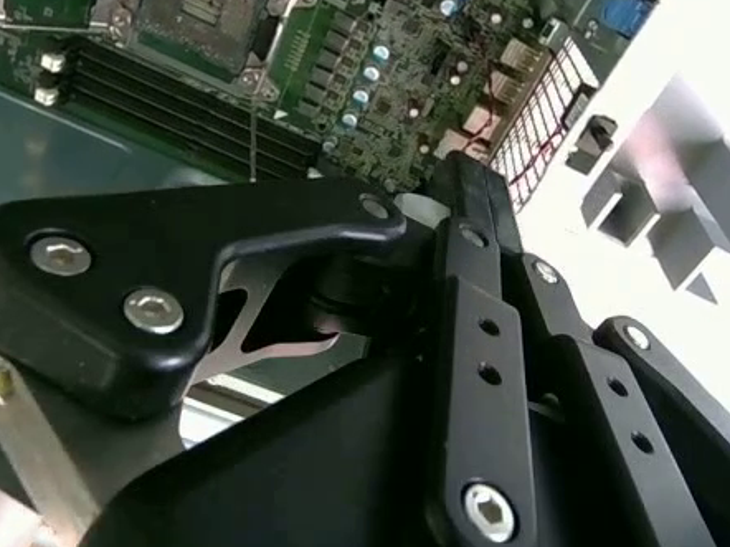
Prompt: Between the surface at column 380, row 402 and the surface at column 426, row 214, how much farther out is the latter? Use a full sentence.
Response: The depth offset of the surface at column 426, row 214 relative to the surface at column 380, row 402 is 5.1 centimeters.

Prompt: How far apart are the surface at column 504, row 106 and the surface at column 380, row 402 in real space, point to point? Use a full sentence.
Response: distance from the surface at column 504, row 106 to the surface at column 380, row 402 is roughly 27.4 centimeters

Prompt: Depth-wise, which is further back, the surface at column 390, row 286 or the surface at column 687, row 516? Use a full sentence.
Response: Of the surface at column 390, row 286 and the surface at column 687, row 516, the camera is farther from the surface at column 390, row 286.

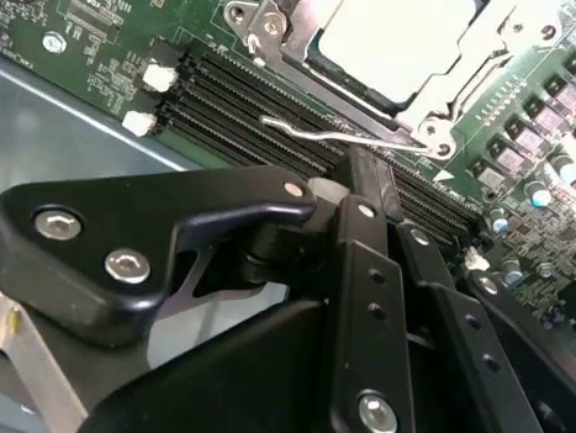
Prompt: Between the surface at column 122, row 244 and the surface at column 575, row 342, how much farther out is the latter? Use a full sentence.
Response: The depth offset of the surface at column 575, row 342 relative to the surface at column 122, row 244 is 14.5 centimeters.

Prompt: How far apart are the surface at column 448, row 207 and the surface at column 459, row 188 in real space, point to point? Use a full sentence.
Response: distance from the surface at column 448, row 207 to the surface at column 459, row 188 is roughly 1.0 centimeters

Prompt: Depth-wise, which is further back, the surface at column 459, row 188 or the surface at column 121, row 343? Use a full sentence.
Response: Of the surface at column 459, row 188 and the surface at column 121, row 343, the camera is farther from the surface at column 459, row 188.

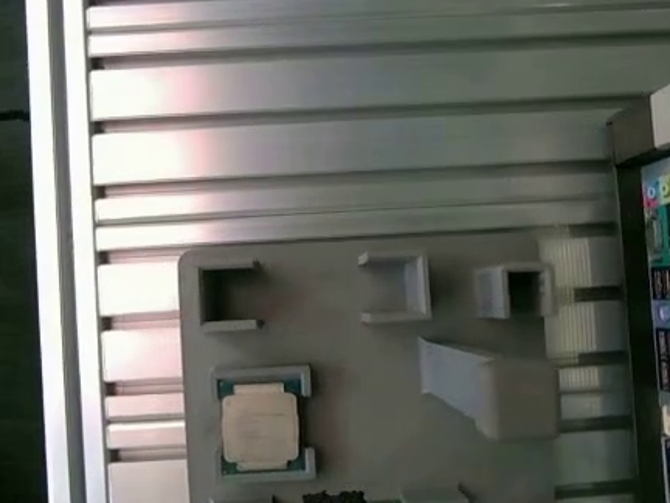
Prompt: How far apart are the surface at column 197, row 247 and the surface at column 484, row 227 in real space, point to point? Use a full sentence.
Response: distance from the surface at column 197, row 247 to the surface at column 484, row 227 is roughly 17.6 centimeters

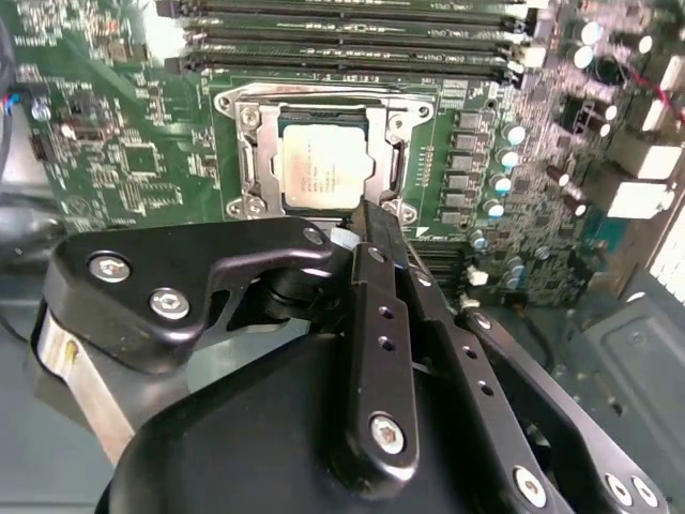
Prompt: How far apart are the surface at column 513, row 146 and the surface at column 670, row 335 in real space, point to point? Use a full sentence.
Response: distance from the surface at column 513, row 146 to the surface at column 670, row 335 is roughly 11.1 centimeters

